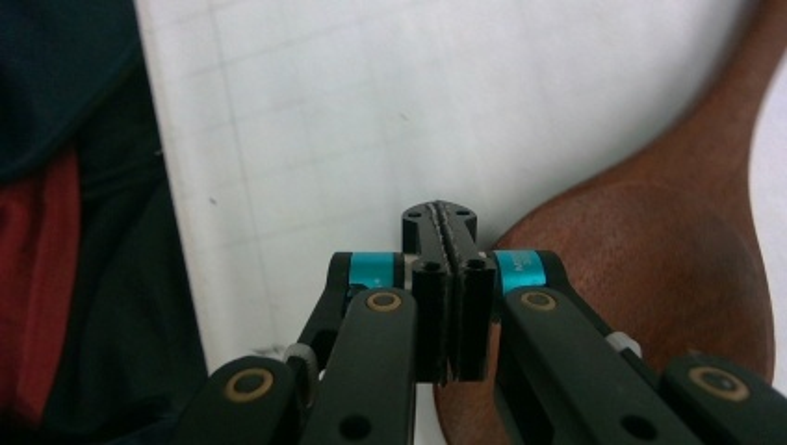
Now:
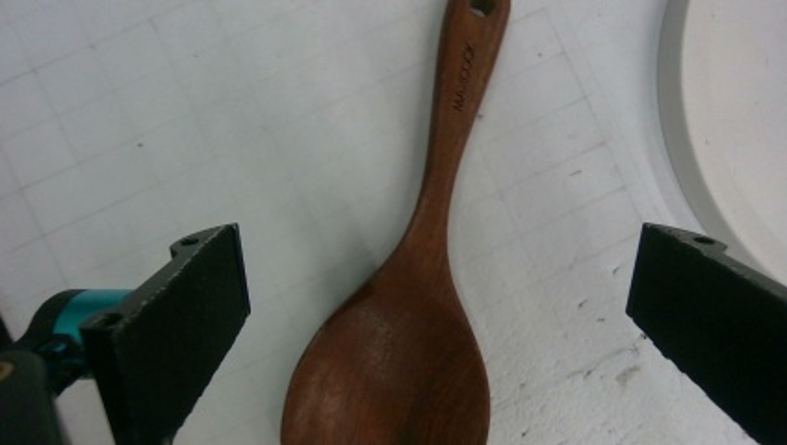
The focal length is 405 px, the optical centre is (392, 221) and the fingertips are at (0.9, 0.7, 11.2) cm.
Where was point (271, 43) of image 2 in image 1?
out of view
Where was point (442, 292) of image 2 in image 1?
[730, 205]
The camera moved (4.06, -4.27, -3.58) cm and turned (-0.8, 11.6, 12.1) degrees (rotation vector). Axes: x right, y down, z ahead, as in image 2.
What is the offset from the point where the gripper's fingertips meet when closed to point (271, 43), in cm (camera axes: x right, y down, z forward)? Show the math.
Same point in image 1: out of view, so can't triangulate
Estimated depth ≈ 15.0 cm
Right of the camera = (x - centre x) * depth / focal length = (271 - 392) * 15.0 / 405 = -4.5 cm
Down from the camera = (y - centre y) * depth / focal length = (43 - 221) * 15.0 / 405 = -6.6 cm
Offset = (right, down, depth) - fingertips = (-4.5, -6.6, 15.0) - (0.9, 0.7, 11.2) = (-5.4, -7.3, 3.8) cm
Is that point where the fingertips would close? no
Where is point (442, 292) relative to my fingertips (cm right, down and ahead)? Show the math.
Same point in image 1: (730, 205)
Lens distortion: small
With the camera's turn undone = (730, 205) rotated by (0.8, -11.6, -12.1) degrees = (601, 148)
Shift in x = 601 - 442 = 159 px
Pixels from centre = 601 - 392 = 209 px
Depth = (focal length * move right - pixels from centre * move ahead) / shift = (405 * 4.06 - 209 * (-3.58)) / 159 = (1644.3 - (-748.22)) / 159 = 2392.52 / 159 = 15.0 cm
Right of the camera = (x - centre x) * depth / focal length = (442 - 392) * 15.0 / 405 = 1.9 cm
Down from the camera = (y - centre y) * depth / focal length = (292 - 221) * 15.0 / 405 = 2.6 cm
Offset = (right, down, depth) - fingertips = (1.9, 2.6, 15.0) - (0.9, 0.7, 11.2) = (1.0, 1.9, 3.8) cm
Is that point where the fingertips would close? no
